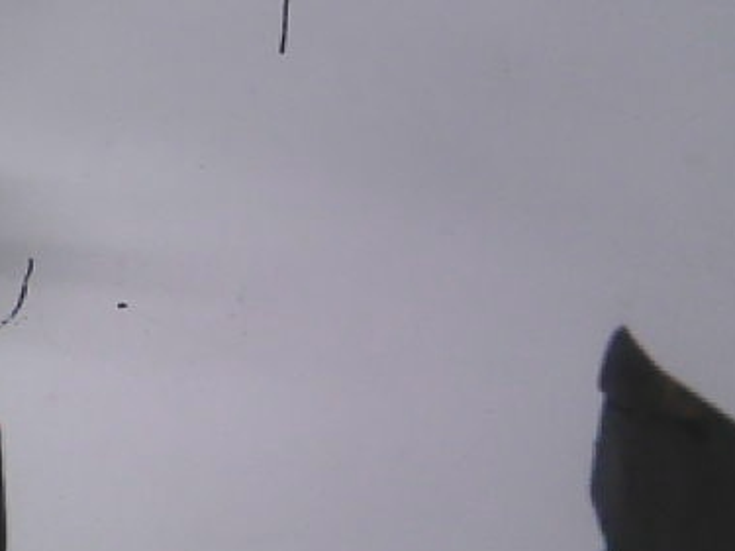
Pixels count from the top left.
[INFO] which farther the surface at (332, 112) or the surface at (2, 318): The surface at (332, 112)
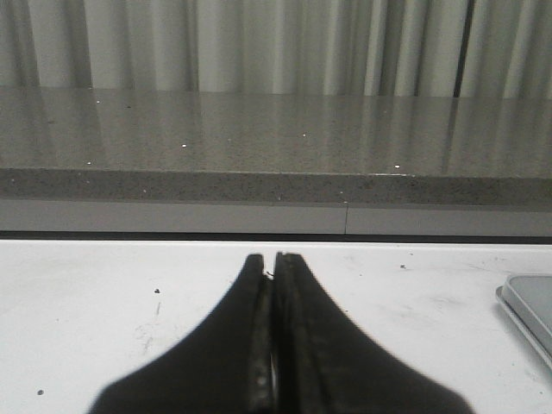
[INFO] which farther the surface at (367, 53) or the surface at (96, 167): The surface at (367, 53)
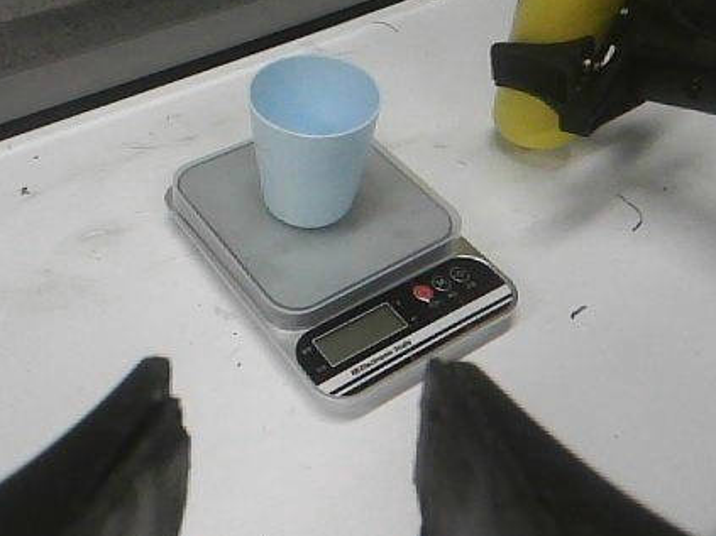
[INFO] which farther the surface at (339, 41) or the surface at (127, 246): The surface at (339, 41)
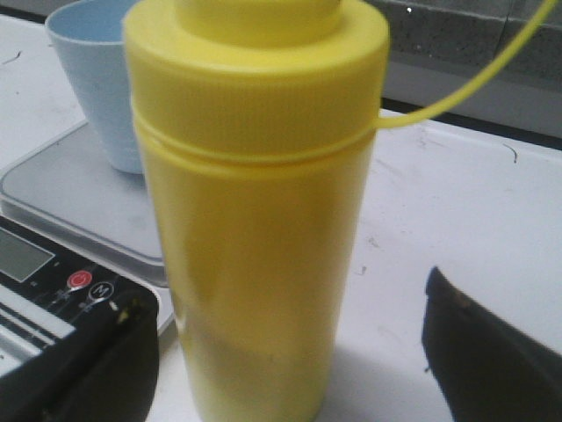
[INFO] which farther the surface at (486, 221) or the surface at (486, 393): The surface at (486, 221)
